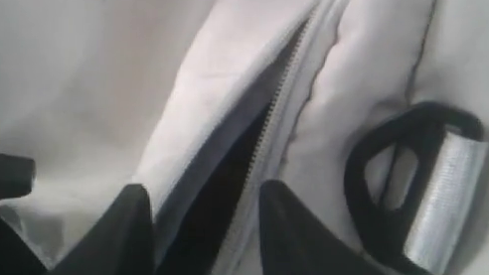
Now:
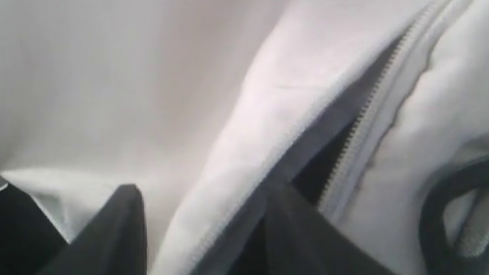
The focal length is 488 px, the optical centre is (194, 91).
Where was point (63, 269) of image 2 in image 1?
on the gripper
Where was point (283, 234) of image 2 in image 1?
on the gripper
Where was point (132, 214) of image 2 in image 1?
on the gripper
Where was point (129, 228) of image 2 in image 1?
on the gripper
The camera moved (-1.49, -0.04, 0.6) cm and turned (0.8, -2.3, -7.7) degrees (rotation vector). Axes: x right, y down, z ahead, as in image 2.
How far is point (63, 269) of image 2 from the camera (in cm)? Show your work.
In image 1: it moves with the camera, so can't triangulate
Depth by eye ≈ 8.2 cm
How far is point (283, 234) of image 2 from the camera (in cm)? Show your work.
In image 1: it moves with the camera, so can't triangulate
Depth by eye ≈ 9.8 cm
